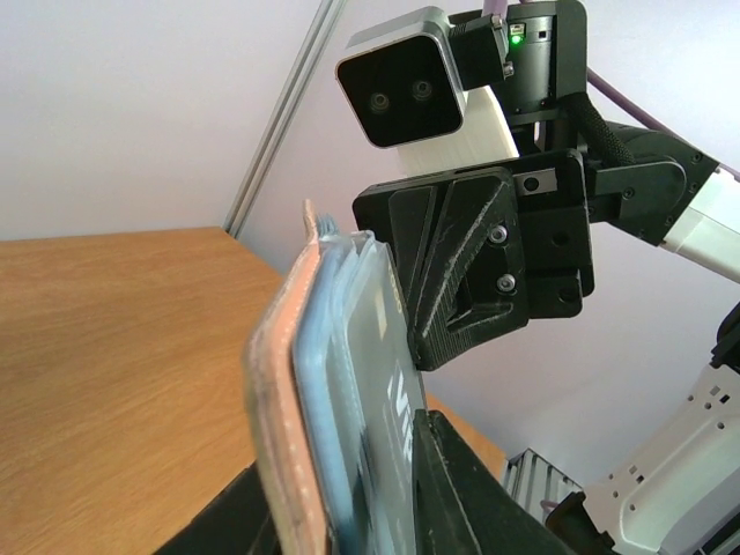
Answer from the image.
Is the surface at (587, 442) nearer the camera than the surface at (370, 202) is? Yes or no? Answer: No.
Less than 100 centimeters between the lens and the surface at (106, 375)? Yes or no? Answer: Yes.
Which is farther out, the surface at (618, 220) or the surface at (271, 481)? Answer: The surface at (618, 220).
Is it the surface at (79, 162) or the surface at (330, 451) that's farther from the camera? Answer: The surface at (79, 162).
